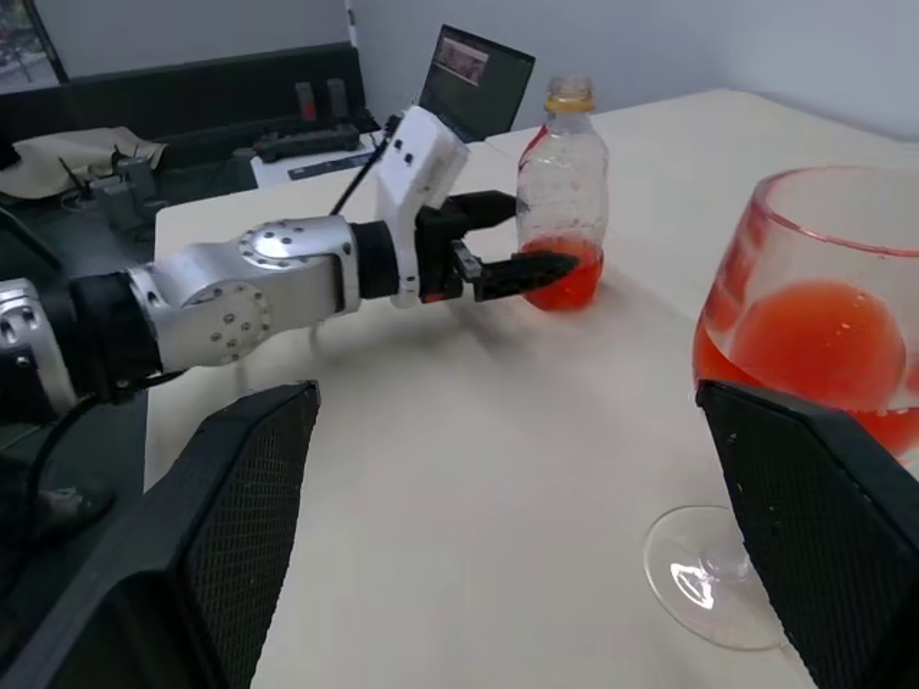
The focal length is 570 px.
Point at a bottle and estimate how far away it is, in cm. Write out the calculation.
Pixel: (563, 194)
Endpoints: (562, 76), (562, 309)
Span in pixels = 309 - 76 = 233 px
Physical span ≈ 15.4 cm
Distance = focal length * physical span / span in pixels = 570 * 15.4 / 233 = 37.7 cm
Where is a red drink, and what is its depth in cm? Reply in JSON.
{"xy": [572, 293], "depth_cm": 40.3}
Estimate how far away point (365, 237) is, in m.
0.34
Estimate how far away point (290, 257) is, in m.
0.32
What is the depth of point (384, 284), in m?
0.35
